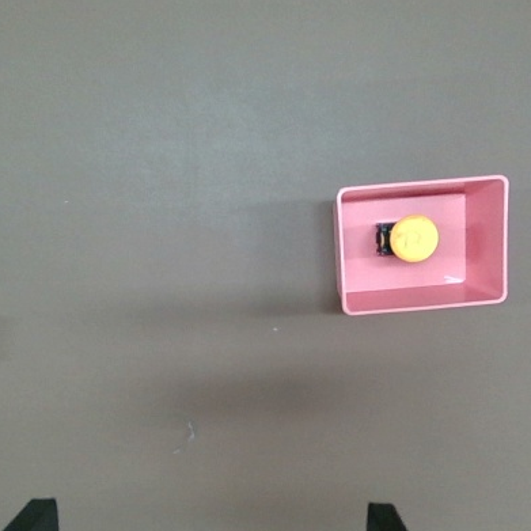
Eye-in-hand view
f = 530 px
I'm wondering whether the yellow button at <416, 234> is less wide than 1.6cm. Reply YES or NO. NO
how far away is the yellow button at <416, 234> from the camera in this shot 43.0cm
